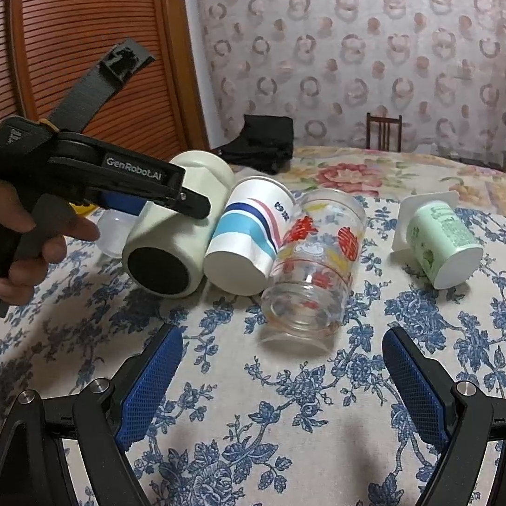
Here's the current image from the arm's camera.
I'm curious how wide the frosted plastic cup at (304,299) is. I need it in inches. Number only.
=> 2.0
